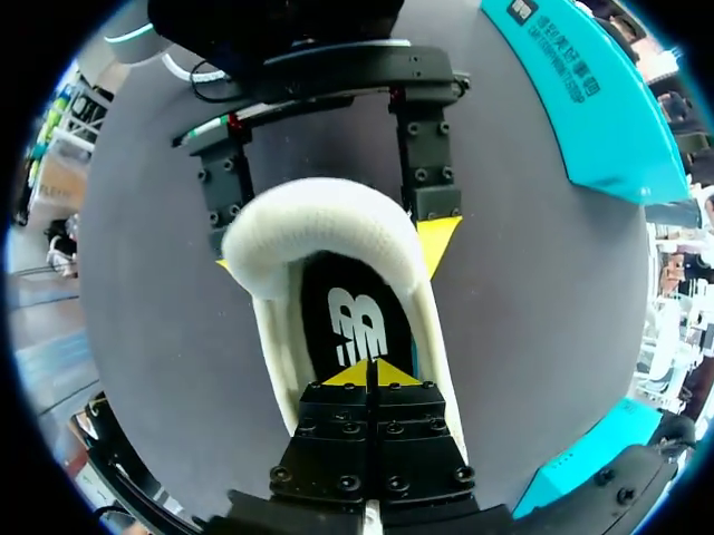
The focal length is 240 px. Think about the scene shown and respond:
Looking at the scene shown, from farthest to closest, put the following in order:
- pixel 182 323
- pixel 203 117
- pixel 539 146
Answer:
1. pixel 539 146
2. pixel 182 323
3. pixel 203 117

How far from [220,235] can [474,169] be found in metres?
0.179

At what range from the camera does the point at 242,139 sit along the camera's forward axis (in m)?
0.083

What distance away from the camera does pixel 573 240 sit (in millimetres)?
177

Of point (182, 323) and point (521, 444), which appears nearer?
point (182, 323)

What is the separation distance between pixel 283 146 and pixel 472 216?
152 mm

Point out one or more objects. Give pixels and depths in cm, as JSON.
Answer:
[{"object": "black insole", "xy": [351, 323], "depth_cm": 11.4}]

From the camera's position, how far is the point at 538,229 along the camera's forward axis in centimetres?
17.1

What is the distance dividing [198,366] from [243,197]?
15.7 cm

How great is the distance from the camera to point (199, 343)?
14.6 cm

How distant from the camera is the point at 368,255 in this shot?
0.243 ft

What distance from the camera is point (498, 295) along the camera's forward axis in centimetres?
16.9

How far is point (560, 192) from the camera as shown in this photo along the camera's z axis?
17.3 cm

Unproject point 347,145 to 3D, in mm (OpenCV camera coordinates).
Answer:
(-19, -94, 152)

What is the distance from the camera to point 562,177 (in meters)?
0.173

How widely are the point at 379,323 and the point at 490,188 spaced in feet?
0.461

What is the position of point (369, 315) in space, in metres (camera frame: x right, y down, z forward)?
(-0.002, 0.020, 0.112)
